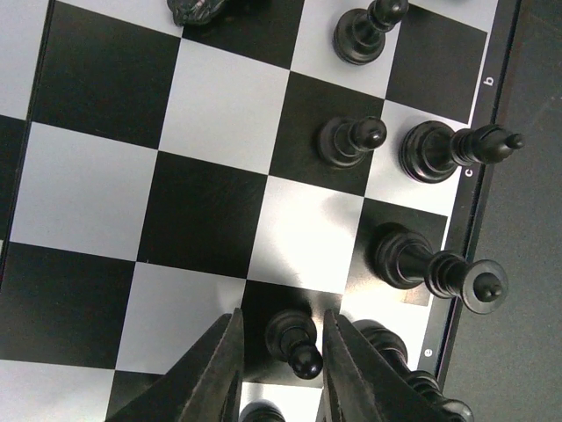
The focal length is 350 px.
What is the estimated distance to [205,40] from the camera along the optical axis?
95 mm

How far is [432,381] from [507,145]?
61mm

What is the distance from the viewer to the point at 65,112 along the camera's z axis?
8.9 centimetres

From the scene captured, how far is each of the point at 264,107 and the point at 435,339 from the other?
9.6cm

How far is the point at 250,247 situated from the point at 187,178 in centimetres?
2.7

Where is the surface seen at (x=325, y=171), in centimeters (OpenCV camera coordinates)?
(1.3, -1.3, 10.5)

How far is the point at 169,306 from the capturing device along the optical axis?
9.8 centimetres

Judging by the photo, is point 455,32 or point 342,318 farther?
point 455,32

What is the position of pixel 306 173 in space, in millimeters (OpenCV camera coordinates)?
(7, -12, 104)

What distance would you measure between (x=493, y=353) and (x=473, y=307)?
0.296 feet

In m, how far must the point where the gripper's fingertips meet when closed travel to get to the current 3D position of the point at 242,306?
0.015

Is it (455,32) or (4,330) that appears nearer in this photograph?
(4,330)

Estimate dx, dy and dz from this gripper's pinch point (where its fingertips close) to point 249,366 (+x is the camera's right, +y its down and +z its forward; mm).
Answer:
(-11, 14, 9)

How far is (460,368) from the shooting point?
140 millimetres

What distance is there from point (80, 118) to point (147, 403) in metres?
0.074

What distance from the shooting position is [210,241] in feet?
0.326

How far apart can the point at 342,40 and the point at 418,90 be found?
3.1 cm

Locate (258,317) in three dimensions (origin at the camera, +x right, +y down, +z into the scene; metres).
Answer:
(-0.007, 0.032, 0.104)

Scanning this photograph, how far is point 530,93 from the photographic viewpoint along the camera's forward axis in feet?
0.453

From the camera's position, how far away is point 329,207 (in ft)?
0.349

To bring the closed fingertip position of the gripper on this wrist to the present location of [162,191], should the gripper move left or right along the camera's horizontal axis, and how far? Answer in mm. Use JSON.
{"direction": "left", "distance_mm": 34}

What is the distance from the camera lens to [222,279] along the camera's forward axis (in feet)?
0.331

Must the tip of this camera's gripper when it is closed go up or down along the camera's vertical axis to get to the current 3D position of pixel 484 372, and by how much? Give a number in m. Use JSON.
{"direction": "down", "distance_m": 0.034}

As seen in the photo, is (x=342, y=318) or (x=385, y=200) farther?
(x=385, y=200)

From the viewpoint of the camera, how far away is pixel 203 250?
0.099 meters
